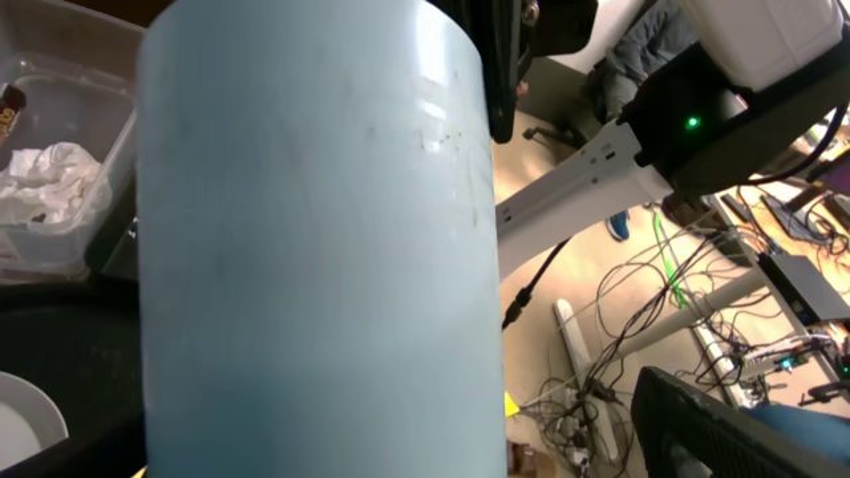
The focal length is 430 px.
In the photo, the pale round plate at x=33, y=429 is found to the left of the gripper.
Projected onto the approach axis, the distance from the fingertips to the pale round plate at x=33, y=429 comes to 7.0 in.
